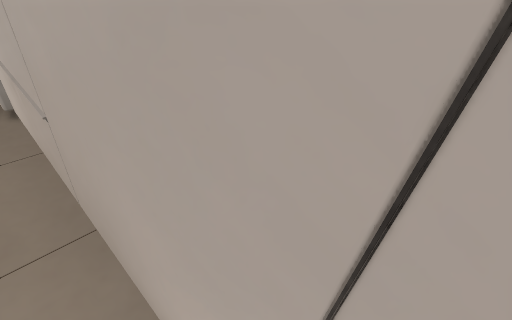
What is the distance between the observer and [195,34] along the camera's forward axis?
0.422 ft

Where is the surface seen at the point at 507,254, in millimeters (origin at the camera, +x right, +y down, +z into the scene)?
(68, 25, 73)

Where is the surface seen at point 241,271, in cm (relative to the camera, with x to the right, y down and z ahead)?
(-1.0, 7.7, 18.8)

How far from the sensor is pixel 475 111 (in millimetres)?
66

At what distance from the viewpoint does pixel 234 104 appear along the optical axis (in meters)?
0.128

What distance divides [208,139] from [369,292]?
10.8 centimetres

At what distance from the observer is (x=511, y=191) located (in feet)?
0.221

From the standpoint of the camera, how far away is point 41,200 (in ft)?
2.638

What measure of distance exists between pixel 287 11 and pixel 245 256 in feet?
0.465

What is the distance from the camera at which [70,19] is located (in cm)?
23.7

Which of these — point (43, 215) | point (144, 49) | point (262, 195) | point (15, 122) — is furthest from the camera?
point (15, 122)

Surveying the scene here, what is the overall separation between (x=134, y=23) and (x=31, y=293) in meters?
0.710

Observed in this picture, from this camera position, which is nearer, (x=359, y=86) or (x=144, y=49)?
(x=359, y=86)

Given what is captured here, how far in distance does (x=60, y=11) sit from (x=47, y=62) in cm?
14.3

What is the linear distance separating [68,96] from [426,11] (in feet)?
1.302

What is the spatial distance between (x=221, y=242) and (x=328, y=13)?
6.22 inches

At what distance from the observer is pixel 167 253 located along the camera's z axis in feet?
0.977

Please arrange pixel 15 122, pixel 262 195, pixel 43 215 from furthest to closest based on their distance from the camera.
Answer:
1. pixel 15 122
2. pixel 43 215
3. pixel 262 195

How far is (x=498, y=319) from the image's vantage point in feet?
0.265

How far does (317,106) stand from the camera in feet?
0.318

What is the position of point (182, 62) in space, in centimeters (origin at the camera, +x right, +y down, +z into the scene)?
(-3.9, -5.2, 14.4)

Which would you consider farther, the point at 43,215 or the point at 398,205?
the point at 43,215
